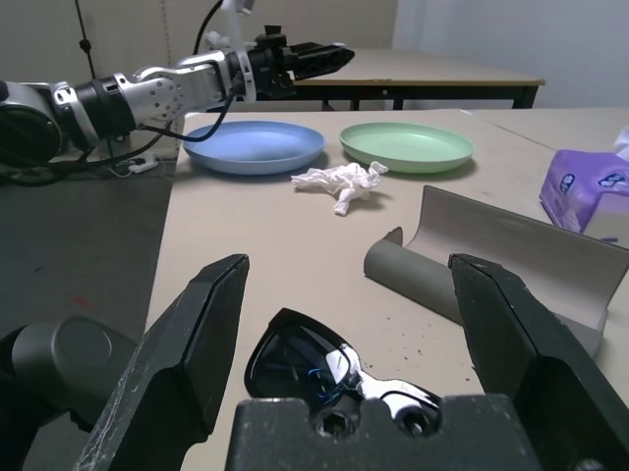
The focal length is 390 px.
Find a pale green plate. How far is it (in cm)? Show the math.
Pixel: (409, 147)
Opposite edges: (341, 142), (472, 154)
Apparent size = sqrt((472 - 341)^2 + (154 - 142)^2) = 132 px
Real size ≈ 18.0 cm
Distance from the camera = focal length * real size / apparent size = 390 * 18.0 / 132 = 53.2 cm
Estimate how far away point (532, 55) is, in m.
1.919
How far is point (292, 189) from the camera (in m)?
0.436
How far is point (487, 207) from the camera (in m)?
0.300
